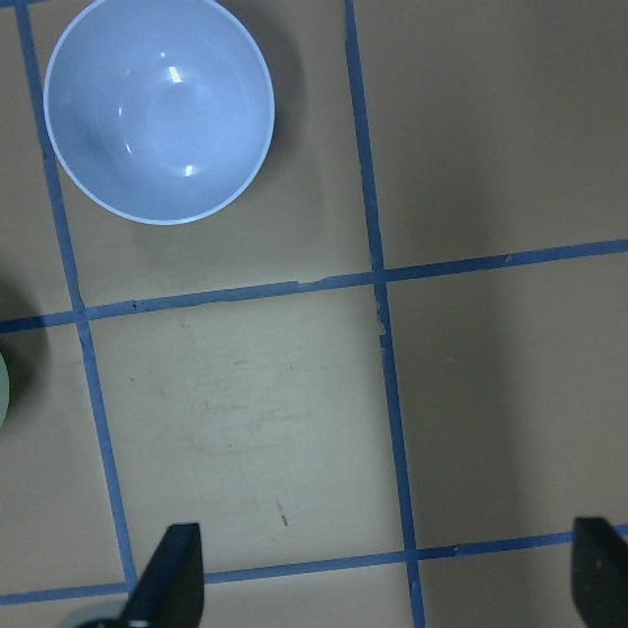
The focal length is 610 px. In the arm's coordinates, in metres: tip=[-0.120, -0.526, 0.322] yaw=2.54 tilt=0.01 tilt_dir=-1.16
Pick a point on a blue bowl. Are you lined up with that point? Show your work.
Blue bowl: at (158, 94)
Where the gripper would land: (356, 342)
Gap right in the image ≈ -0.144 m
Gap up in the image ≈ 0.191 m
Image right, in the arm's axes = (cos(yaw), sin(yaw)) = (cos(2.54), sin(2.54)) = (-0.824, 0.566)
Image up, in the arm's axes = (-sin(yaw), cos(yaw)) = (-0.566, -0.824)
Move = gap right × image right + gap up × image up = -0.144 × (-0.824, 0.566) + 0.191 × (-0.566, -0.824) = (0.011, -0.239) m
Goal = tip + move = (-0.120, -0.526) + (0.011, -0.239) = (-0.109, -0.765) m
Length of the move = √(0.011² + (-0.239)²) = 0.239 m
Lined up (within 0.02 m)? 0.239 ≥ 0.02, so no
